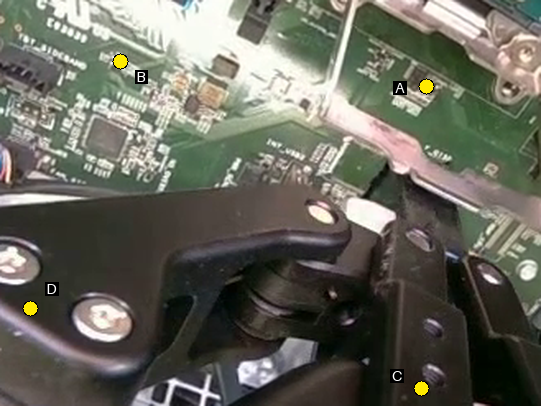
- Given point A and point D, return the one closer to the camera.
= point D
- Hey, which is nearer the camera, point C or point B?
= point C
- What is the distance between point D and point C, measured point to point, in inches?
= 1.7
